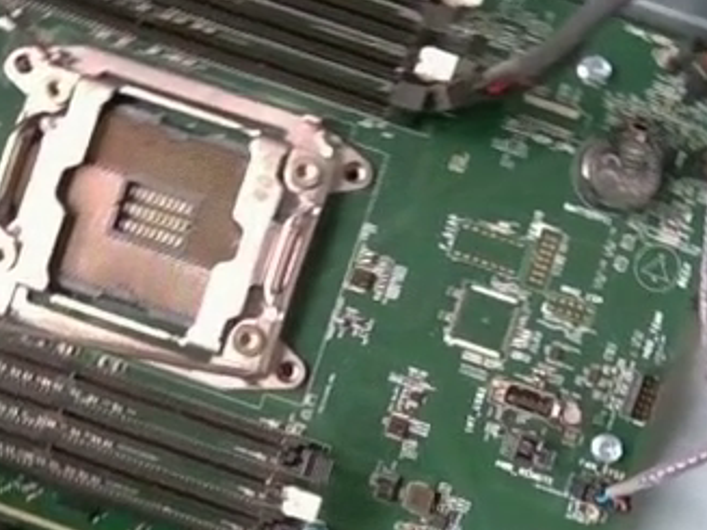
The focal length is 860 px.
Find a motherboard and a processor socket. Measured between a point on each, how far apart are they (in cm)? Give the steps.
Motherboard: at (83, 303), depth ≈ 22.5 cm
Processor socket: at (161, 200), depth ≈ 22.9 cm
Offset across the image ≈ 3.4 cm
Depth offset = 22.9 - 22.5 = 0.4 cm
Straight-line distance = √(offset across the image² + depth offset²) = √(3.4² + 0.4²) = 3.4 cm
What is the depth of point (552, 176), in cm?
22.9
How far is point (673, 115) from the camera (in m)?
0.228
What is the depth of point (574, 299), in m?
0.229
